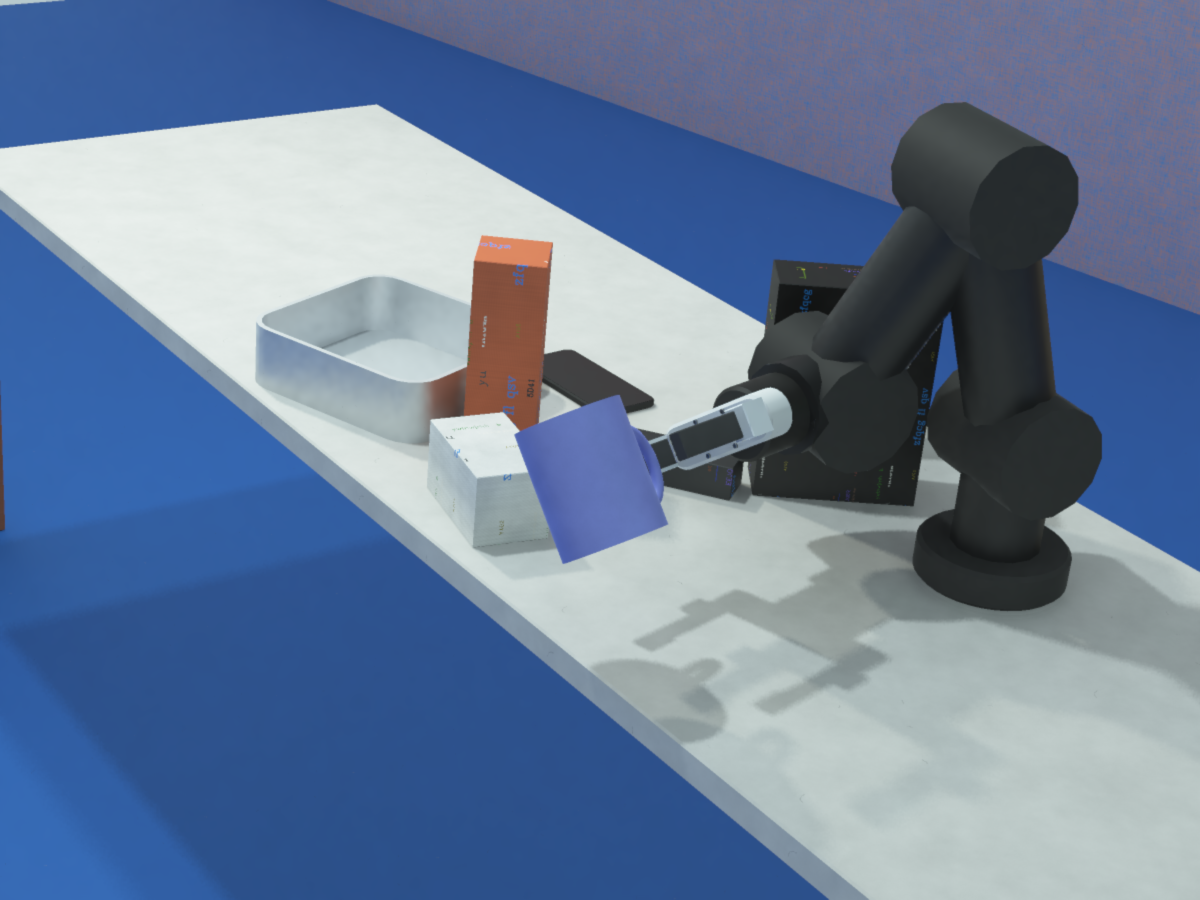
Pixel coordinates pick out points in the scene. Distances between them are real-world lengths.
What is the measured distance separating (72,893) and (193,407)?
1.448 m

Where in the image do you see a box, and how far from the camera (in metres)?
(483,480), 2.010 metres

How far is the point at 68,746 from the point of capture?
3.089m

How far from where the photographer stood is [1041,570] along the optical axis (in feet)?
6.612

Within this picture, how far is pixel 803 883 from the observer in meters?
2.946

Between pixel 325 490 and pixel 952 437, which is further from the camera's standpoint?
pixel 325 490

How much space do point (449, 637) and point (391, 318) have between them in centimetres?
106.9

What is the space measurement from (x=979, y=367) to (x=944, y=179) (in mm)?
185

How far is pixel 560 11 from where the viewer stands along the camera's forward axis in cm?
608.6

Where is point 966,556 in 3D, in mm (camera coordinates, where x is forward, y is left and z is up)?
(2028, -330, -96)

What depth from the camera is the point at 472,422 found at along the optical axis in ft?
6.924

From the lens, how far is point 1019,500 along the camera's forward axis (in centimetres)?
196.8

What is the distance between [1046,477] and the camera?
197.1cm

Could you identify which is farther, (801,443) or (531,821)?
(531,821)

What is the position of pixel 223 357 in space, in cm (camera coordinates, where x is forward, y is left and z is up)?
(237.2, 39.7, 9.7)

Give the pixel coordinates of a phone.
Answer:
(589, 381)

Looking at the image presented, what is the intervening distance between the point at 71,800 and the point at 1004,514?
1495 millimetres

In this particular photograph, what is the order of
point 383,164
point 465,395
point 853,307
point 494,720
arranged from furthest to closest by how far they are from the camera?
1. point 494,720
2. point 383,164
3. point 465,395
4. point 853,307

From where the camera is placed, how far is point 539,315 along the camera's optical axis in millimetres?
2138
